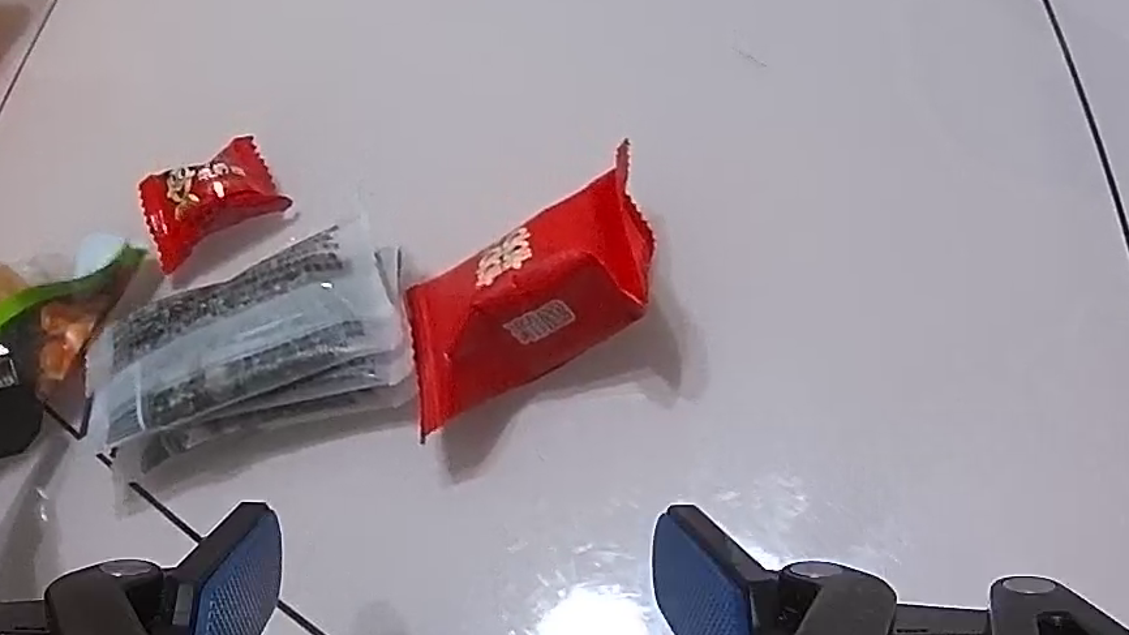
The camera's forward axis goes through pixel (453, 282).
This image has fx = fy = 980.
**Question:** Estimate the offset from the camera to the red packet in mm, expressed along x right, y up, z forward.
**Answer:** (14, -1, 196)

**Question:** Relative to the camera, where is the seaweed pack? Axes are x right, y up, z forward; units are mm.
**Answer:** (-48, -14, 218)

**Question:** position of the small red candy wrt camera, x right, y up, z forward, units mm?
**Answer:** (-71, 24, 260)

